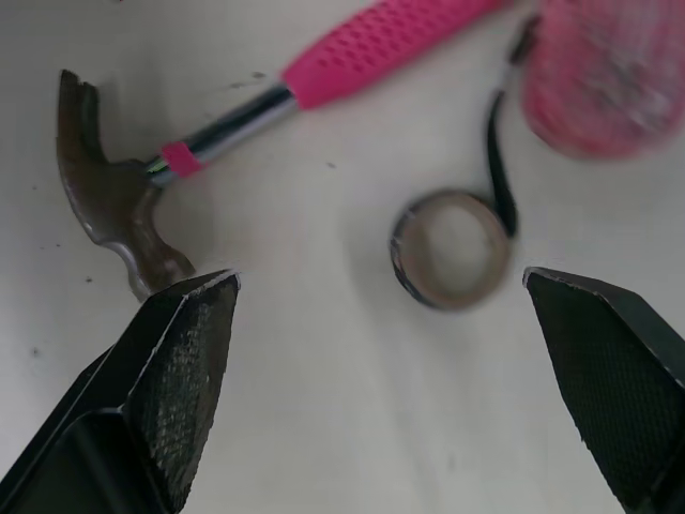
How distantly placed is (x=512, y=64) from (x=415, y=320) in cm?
9.5

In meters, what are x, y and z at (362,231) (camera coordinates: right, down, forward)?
(0.006, -0.009, 0.145)

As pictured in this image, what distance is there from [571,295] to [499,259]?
0.067m

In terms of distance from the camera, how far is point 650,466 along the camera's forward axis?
0.060 metres

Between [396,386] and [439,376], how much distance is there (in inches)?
0.62

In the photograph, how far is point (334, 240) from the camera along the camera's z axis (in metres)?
0.144

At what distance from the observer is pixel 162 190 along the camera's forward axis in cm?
13.6

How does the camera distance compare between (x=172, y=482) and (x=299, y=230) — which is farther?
(x=299, y=230)

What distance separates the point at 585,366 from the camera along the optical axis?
7.6cm

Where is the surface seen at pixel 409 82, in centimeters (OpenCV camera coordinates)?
(2.3, -6.0, 14.3)

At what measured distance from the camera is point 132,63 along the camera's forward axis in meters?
0.136

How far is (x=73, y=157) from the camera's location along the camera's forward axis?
0.125 meters

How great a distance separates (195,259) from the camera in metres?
0.141

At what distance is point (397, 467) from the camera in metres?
0.152

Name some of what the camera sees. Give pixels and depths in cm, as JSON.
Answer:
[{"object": "tape roll", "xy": [448, 248], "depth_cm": 14.6}]

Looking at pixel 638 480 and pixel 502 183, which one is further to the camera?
pixel 502 183

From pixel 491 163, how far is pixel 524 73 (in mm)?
32
